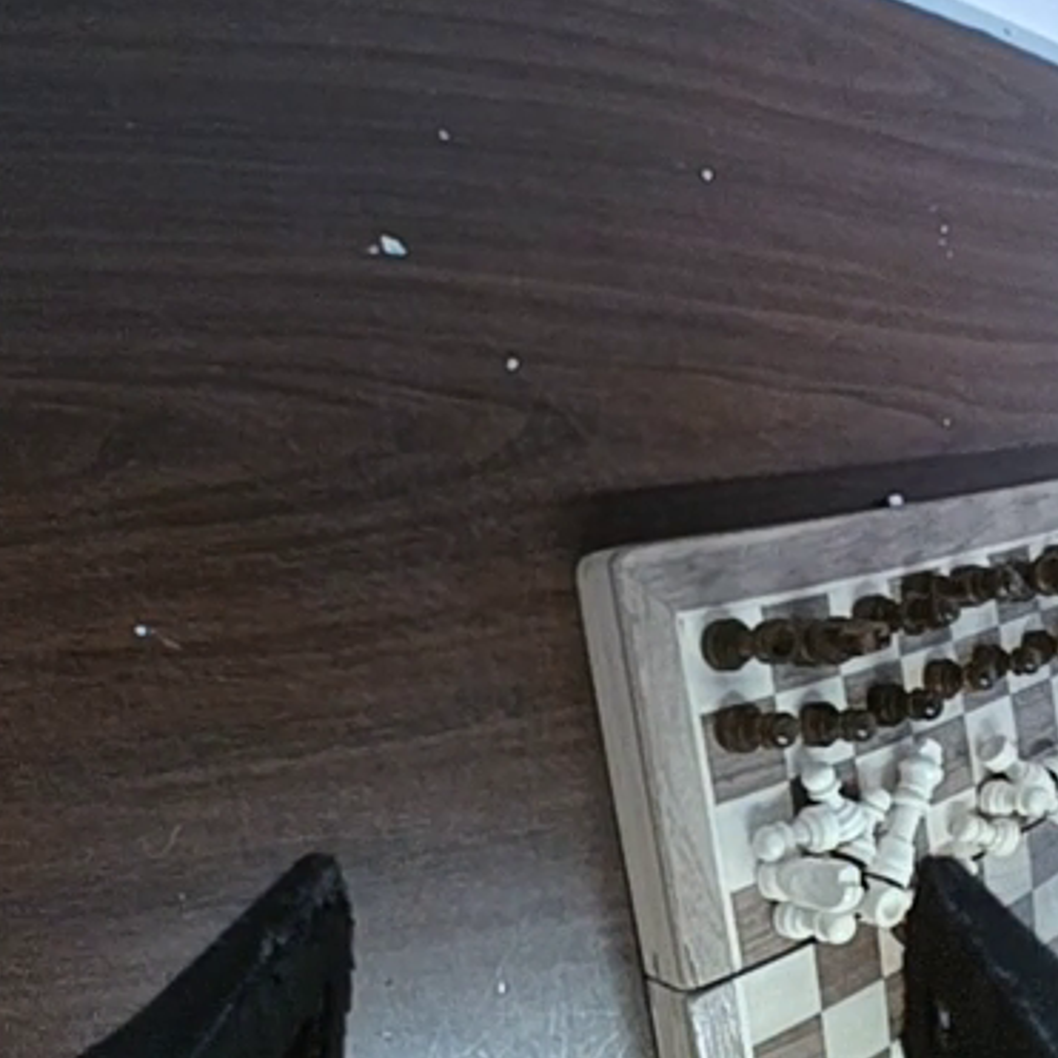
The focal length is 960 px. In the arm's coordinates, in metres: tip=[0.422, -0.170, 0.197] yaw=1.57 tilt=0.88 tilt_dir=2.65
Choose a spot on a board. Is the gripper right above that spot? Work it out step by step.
Board: pixel (745, 999)
Going straight down, the gripper lands at: (302, 781)
Gap right in the picture: about 0.138 m
Gap up in the picture: about -0.074 m
Picture right, in the arm's axes = (cos(yaw), sin(yaw)) = (cos(1.57), sin(1.57)) = (0.001, 1.000)
Picture up, in the arm's axes = (-sin(yaw), cos(yaw)) = (-1.000, 0.001)
Move = gap right * picture right + gap up * picture up = 0.138 * (0.001, 1.000) + (-0.074) * (-1.000, 0.001) = (0.074, 0.138) m
Goal = tip + move = (0.422, -0.170) + (0.074, 0.138) = (0.496, -0.032) m
Distance to move = sqrt(0.074^2 + 0.138^2) = 0.157 m
Lined up (within 0.02 m)? 0.157 >= 0.02, so no
